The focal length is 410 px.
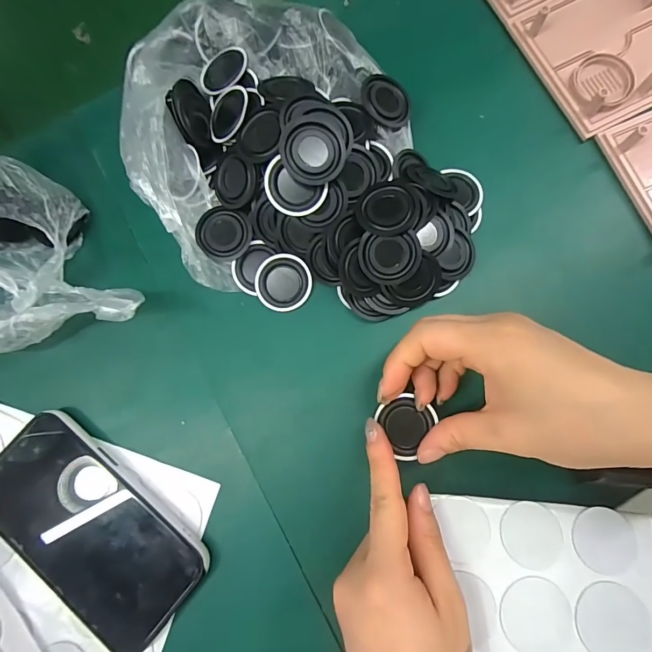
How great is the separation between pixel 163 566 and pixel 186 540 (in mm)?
19

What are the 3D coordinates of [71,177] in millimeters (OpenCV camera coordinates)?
(-191, -112, 306)

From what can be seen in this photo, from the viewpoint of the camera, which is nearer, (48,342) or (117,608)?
(117,608)

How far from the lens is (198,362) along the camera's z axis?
0.279m

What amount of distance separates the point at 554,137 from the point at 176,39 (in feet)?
0.911

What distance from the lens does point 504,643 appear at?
0.726 feet

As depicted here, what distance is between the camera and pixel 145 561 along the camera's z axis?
0.247 metres

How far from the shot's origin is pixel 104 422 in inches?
10.96

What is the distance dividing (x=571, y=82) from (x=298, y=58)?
0.197 meters

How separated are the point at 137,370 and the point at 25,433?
3.05 inches

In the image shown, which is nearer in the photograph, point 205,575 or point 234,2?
point 205,575

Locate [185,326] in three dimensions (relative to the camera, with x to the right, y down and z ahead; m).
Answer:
(-0.098, 0.000, 0.285)

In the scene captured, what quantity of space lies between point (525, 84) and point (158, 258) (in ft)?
0.989

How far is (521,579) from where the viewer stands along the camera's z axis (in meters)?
0.230

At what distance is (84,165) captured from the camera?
0.307 meters

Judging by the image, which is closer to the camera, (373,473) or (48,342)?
(373,473)

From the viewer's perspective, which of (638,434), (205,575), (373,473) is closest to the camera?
(638,434)

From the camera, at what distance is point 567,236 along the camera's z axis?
0.965 ft

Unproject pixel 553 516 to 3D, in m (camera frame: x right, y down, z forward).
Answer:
(0.134, 0.112, 0.239)

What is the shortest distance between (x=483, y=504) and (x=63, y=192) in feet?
1.143

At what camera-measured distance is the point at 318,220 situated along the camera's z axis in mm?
263

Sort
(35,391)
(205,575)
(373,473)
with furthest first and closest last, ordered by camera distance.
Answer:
(35,391) > (205,575) > (373,473)

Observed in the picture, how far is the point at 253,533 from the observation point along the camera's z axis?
0.259 metres
